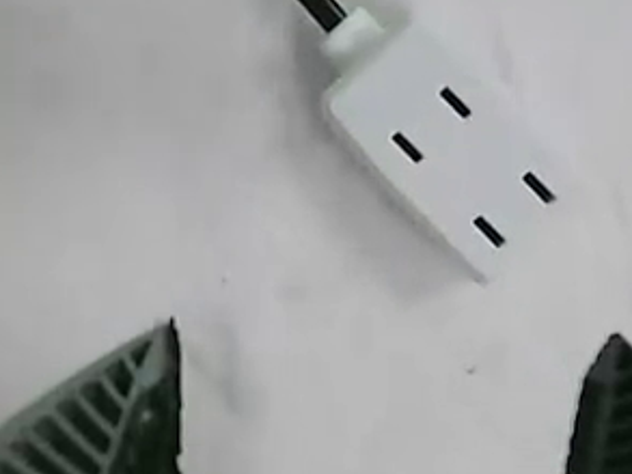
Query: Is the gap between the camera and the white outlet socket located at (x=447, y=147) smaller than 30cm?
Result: Yes.
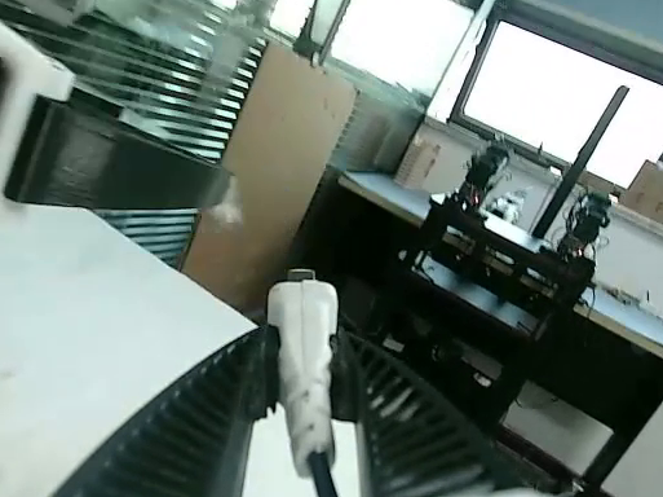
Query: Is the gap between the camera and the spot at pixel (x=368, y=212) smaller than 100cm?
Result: No.
